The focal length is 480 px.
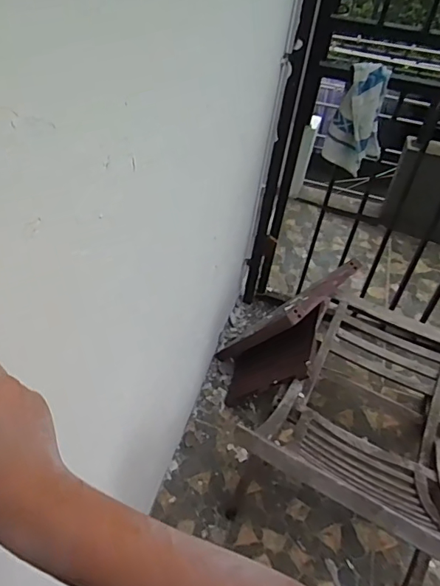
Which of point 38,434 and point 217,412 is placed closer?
point 38,434

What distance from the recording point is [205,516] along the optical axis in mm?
1581

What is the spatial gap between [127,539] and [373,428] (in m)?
1.722

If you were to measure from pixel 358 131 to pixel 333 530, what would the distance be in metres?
1.249

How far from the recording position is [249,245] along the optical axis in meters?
2.037

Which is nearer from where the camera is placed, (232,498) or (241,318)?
(232,498)

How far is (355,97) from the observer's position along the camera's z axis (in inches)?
58.58

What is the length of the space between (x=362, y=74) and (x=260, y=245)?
31.21 inches

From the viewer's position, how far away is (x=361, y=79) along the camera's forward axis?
146.1cm

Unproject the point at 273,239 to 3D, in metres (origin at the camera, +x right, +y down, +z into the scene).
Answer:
(0.221, -0.228, 1.999)

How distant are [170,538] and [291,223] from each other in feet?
8.695

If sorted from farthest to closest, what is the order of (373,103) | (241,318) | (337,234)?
1. (337,234)
2. (241,318)
3. (373,103)

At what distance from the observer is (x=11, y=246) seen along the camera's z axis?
37.7 centimetres

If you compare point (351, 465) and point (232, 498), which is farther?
point (232, 498)

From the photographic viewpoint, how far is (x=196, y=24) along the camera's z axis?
1.499 metres

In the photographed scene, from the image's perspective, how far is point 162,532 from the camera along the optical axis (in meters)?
0.352

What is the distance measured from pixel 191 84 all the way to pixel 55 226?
1416 millimetres

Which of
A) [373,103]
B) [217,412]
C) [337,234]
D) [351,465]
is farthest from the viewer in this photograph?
[337,234]

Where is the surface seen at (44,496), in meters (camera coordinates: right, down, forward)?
(-0.114, 0.130, 0.321)

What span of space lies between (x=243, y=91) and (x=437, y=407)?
1.277 meters

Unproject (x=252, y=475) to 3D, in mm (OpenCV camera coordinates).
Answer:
(103, 589, 1671)

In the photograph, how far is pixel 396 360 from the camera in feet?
6.045

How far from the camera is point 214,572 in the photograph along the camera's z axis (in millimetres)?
347
